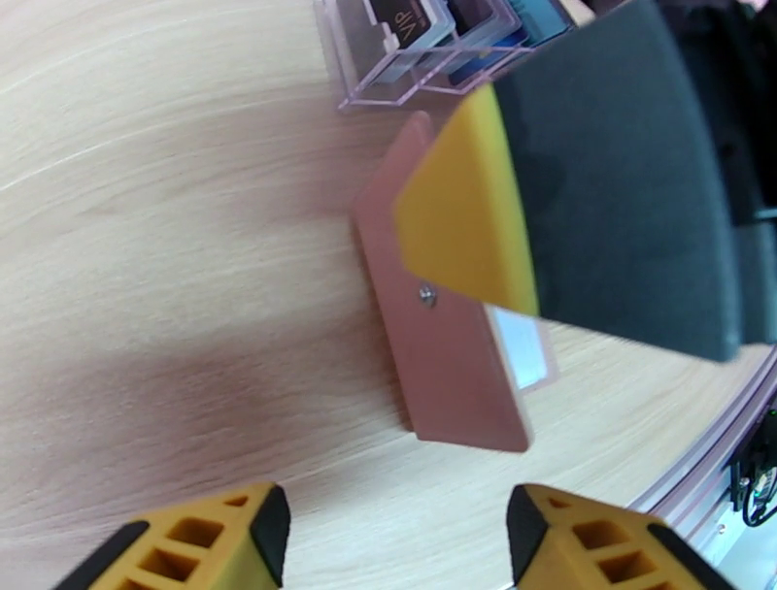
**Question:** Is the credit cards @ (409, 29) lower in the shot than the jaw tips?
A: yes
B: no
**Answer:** B

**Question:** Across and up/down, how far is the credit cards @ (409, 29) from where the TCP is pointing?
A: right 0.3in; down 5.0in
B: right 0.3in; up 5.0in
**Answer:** B

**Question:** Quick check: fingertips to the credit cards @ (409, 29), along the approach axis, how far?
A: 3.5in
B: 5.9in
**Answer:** B

